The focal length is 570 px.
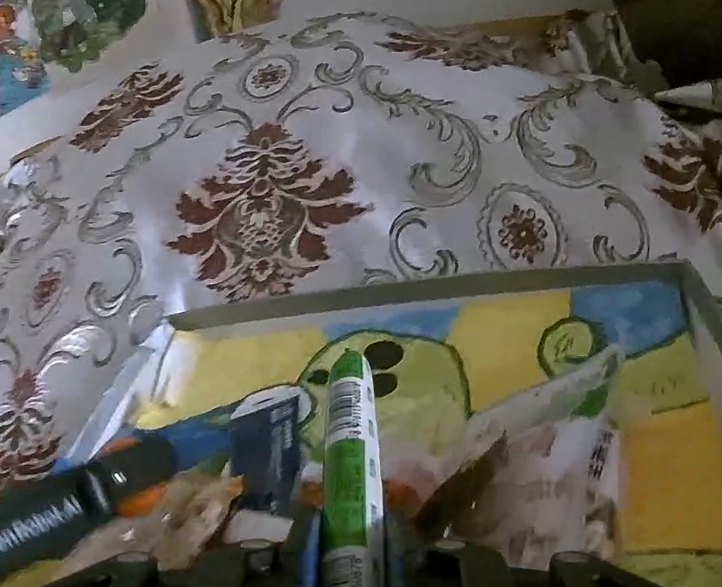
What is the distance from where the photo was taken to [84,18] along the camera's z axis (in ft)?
2.809

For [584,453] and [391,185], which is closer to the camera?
[584,453]

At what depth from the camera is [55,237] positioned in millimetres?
479

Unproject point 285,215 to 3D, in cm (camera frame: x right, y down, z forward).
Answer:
(-5.8, -6.2, 43.6)

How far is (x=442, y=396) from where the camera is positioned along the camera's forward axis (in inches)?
11.68

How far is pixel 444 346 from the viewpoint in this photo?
32.3 cm

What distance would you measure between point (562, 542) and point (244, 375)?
0.823 feet

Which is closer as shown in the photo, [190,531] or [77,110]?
[190,531]

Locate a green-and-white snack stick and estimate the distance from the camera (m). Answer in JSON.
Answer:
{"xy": [351, 465], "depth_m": 0.125}

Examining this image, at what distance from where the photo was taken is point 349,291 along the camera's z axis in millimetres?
361

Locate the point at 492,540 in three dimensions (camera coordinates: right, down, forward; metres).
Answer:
(0.043, 0.078, 0.165)

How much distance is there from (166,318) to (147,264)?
71mm

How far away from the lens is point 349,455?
0.419ft

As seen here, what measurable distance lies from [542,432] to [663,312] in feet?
0.474

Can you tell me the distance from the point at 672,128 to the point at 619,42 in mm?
266

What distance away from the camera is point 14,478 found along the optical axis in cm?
31.2

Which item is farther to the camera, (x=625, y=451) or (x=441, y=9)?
(x=441, y=9)

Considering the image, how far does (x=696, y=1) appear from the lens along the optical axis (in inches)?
17.69
